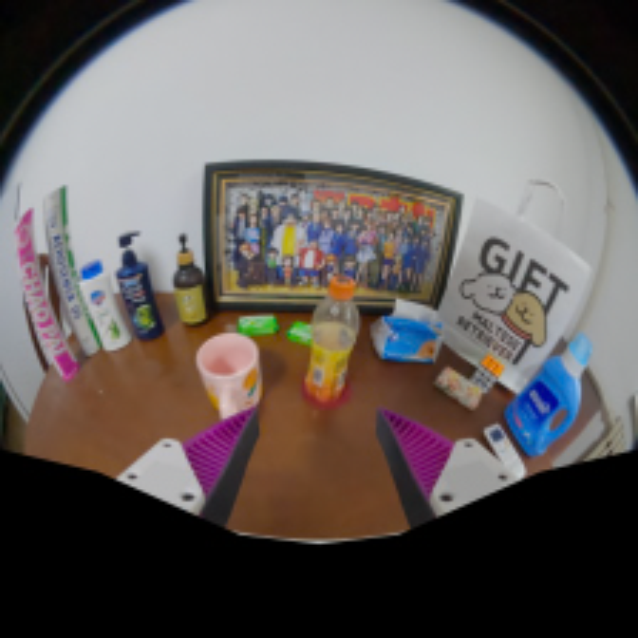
### Does a leftward nudge carry the white gift bag at (516, 286) away from the centre or toward the centre of the image?
1: away from the centre
2: toward the centre
2

### Which side should I shove the white gift bag at (516, 286) from, left or right, so it slides out of the frame across the more distant side edge?
1: left
2: right
2

